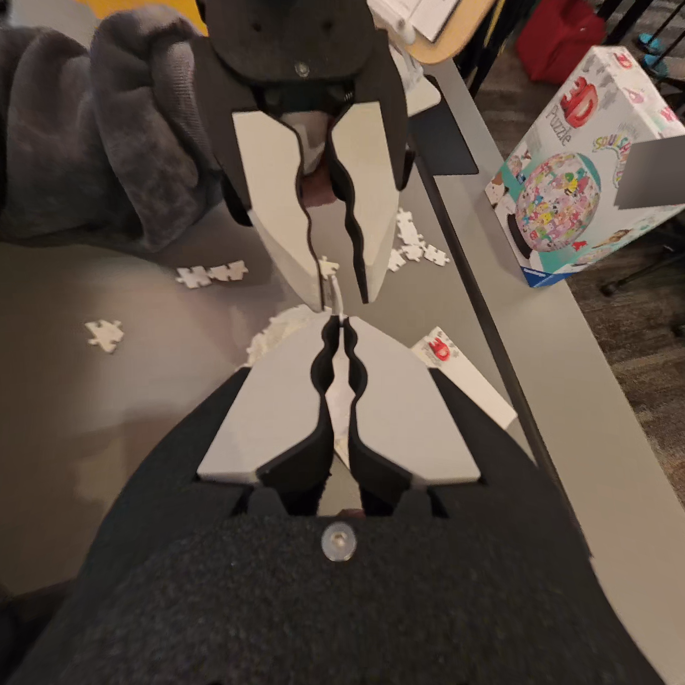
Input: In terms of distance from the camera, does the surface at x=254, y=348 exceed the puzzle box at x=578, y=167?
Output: no
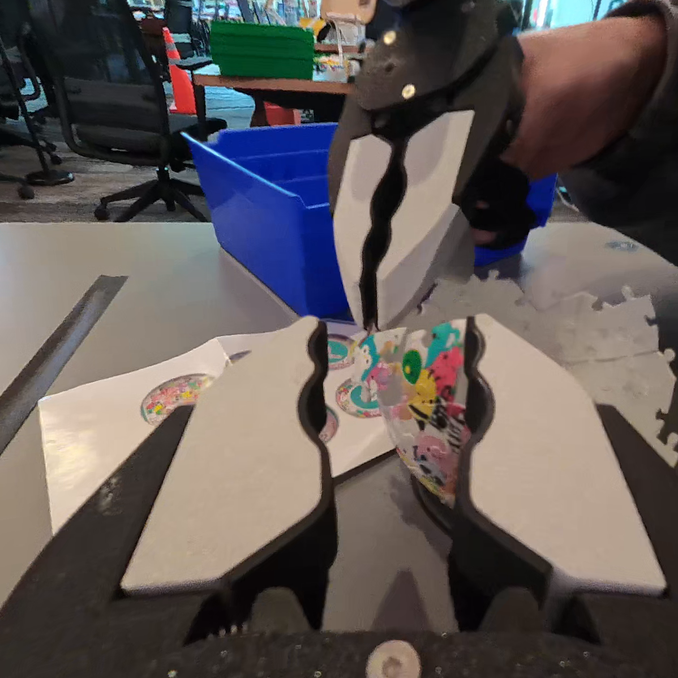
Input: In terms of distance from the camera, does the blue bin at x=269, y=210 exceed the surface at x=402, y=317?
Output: yes
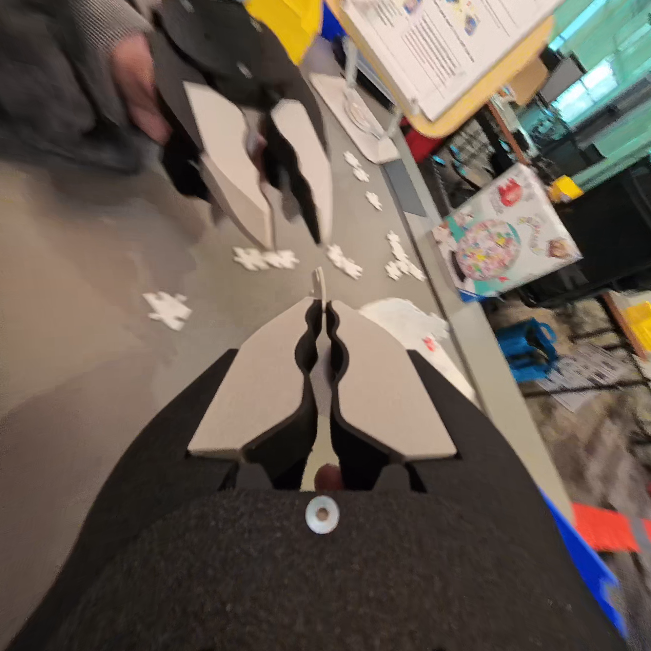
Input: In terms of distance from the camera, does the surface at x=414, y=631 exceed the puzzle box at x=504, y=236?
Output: no
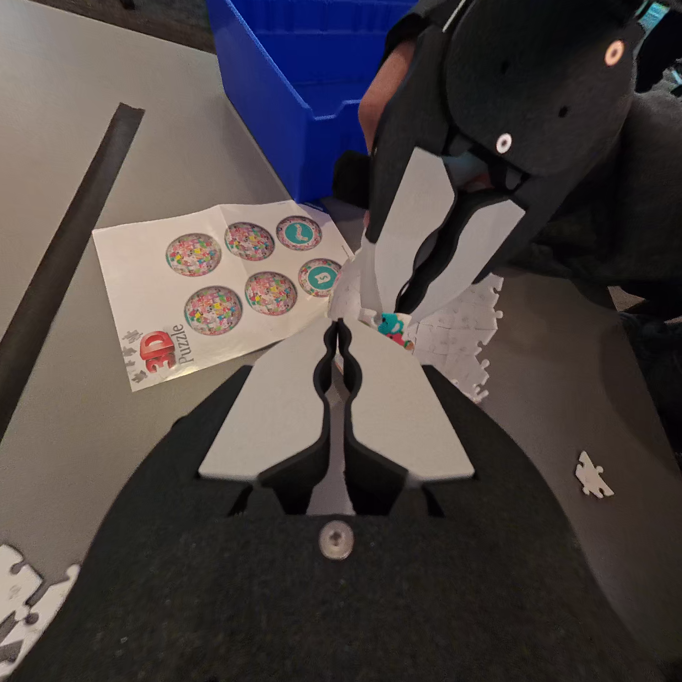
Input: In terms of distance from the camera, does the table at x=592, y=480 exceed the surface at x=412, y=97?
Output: yes
